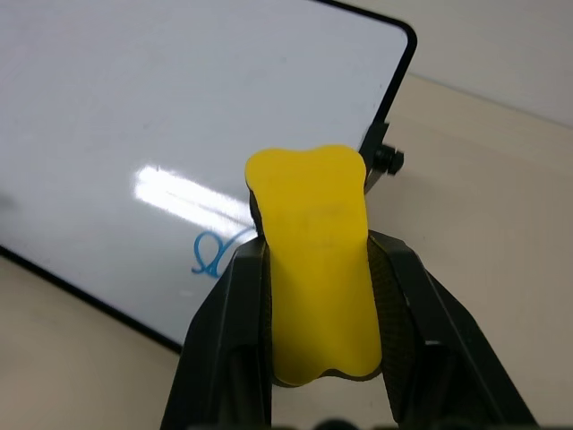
| camera range to pixel x=372, y=144 | 170 mm |
| camera range to pixel x=389, y=358 | 77 mm |
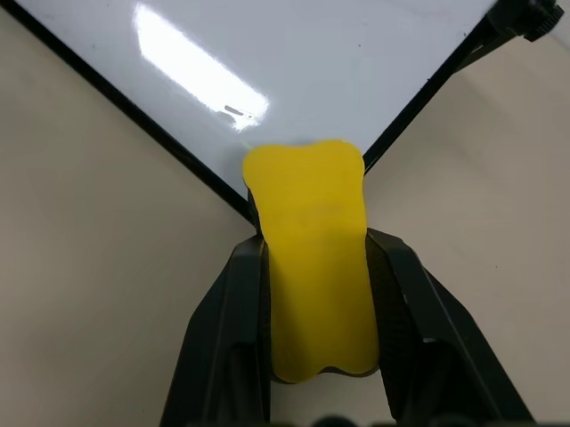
| camera range to pixel x=225, y=273 | 77 mm |
| camera range to pixel x=337, y=158 | 99 mm |
